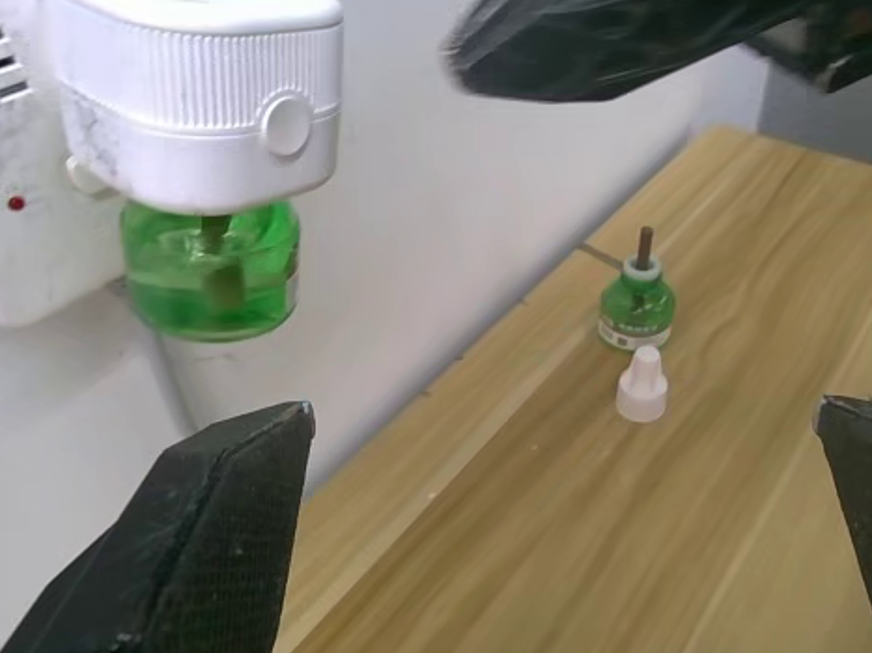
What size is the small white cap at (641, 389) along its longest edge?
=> 0.039 meters.
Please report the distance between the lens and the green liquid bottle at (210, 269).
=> 0.177 meters.
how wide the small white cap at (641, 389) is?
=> 0.026 meters.
